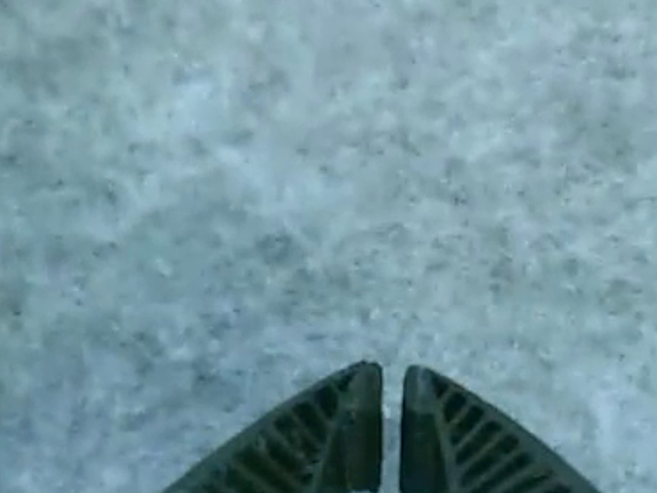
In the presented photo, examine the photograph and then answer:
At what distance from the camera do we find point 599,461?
0.13 m

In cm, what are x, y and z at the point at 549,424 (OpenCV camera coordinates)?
(3.6, 3.0, 13.0)

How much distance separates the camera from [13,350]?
0.14 meters

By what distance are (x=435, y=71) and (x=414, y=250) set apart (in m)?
0.03

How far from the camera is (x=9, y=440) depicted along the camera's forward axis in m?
0.14

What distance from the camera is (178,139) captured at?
142mm

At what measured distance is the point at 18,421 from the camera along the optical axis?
0.461 ft

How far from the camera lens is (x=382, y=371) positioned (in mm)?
127

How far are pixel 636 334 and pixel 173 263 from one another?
79 mm

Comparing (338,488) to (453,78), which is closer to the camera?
(338,488)

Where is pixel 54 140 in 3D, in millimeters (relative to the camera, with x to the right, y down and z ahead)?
(-47, -18, 146)

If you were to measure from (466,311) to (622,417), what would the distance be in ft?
0.10

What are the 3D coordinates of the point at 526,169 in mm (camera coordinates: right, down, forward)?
(34, -13, 135)

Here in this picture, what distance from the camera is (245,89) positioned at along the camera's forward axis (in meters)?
0.14

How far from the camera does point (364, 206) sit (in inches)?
5.38

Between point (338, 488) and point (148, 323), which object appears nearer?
point (338, 488)

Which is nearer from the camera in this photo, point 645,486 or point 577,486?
point 577,486

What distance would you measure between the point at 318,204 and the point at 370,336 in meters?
0.02

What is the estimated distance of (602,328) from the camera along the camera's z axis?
13.0cm

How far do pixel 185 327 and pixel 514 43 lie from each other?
0.244 feet

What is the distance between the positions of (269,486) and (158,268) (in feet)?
0.17
